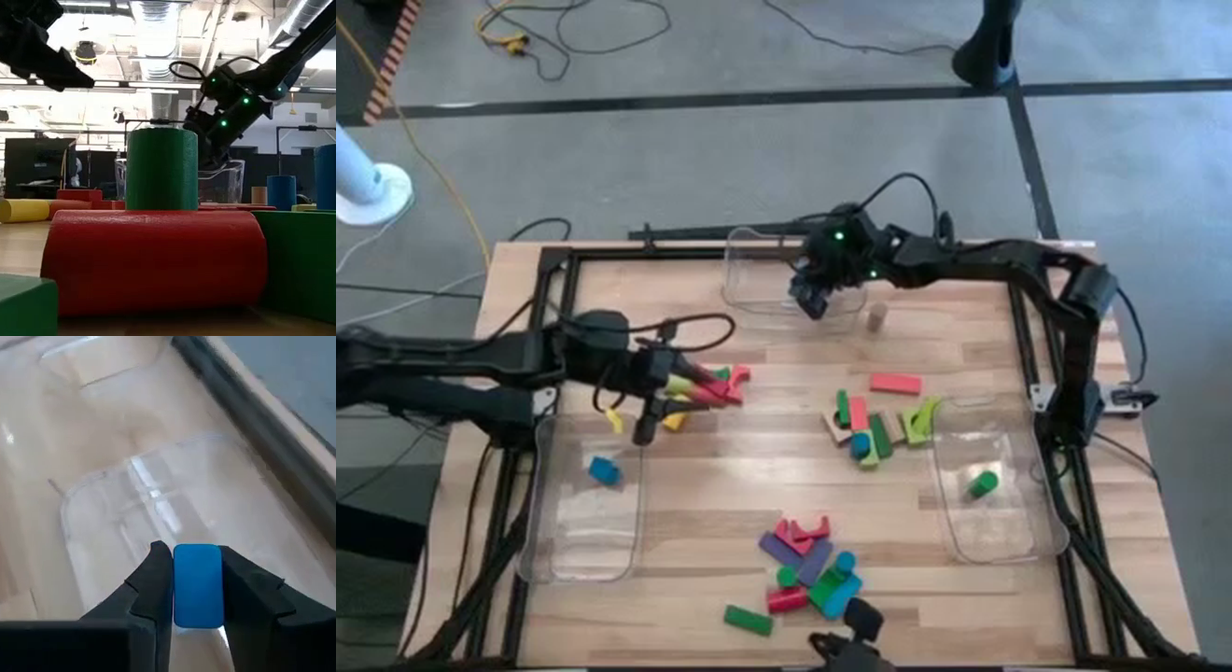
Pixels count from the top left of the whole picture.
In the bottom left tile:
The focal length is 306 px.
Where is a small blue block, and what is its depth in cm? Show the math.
Location: (197, 584)
Edges: (198, 544), (198, 628)
Span in pixels = 628 - 544 = 84 px
Actual span ≈ 2.5 cm
Depth = focal length · actual span / span in pixels = 306 · 2.5 / 84 = 9.1 cm
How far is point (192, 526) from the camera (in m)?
0.208
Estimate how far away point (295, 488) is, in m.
0.210
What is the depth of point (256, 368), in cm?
27.2
